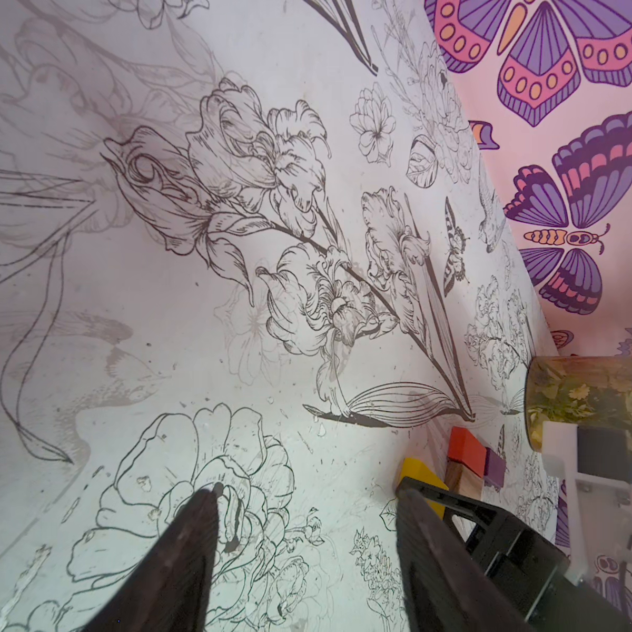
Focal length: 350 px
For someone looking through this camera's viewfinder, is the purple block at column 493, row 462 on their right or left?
right

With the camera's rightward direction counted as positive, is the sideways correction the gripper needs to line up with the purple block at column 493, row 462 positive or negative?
positive

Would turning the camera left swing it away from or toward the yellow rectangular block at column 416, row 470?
away from

